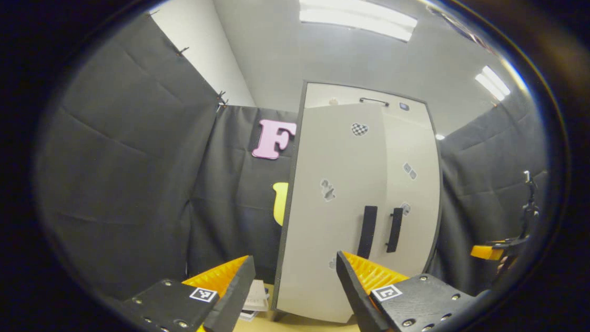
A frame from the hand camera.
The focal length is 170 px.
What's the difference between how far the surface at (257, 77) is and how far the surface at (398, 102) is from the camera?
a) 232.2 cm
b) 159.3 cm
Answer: b)
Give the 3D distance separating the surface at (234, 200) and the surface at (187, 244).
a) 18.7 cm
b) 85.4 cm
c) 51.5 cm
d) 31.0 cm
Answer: c)
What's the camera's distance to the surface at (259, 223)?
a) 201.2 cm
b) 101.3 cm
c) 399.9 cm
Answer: b)
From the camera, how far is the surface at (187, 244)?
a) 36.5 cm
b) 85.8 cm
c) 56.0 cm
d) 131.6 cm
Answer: b)
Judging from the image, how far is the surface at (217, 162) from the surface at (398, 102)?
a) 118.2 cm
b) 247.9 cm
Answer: a)
